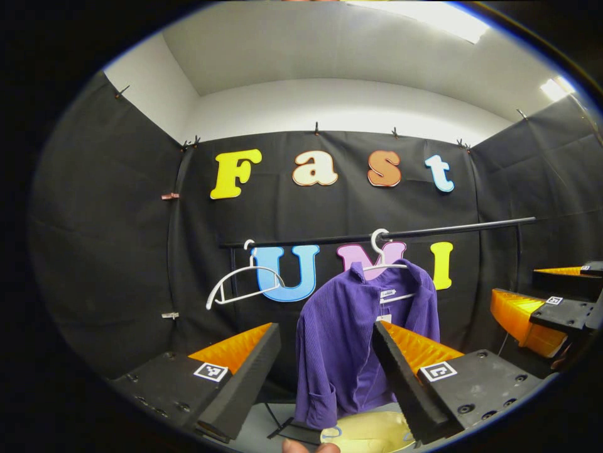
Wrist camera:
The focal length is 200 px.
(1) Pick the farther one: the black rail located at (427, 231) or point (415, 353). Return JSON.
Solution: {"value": "black rail located at (427, 231)"}
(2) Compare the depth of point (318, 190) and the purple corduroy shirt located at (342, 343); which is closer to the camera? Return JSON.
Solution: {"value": "purple corduroy shirt located at (342, 343)"}
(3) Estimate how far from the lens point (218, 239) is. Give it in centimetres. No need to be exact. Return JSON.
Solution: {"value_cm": 101}
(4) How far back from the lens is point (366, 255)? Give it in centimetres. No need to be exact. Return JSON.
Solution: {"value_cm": 92}
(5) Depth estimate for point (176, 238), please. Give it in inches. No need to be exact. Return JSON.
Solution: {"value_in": 39}
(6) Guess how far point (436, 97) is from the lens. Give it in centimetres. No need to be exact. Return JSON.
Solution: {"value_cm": 137}
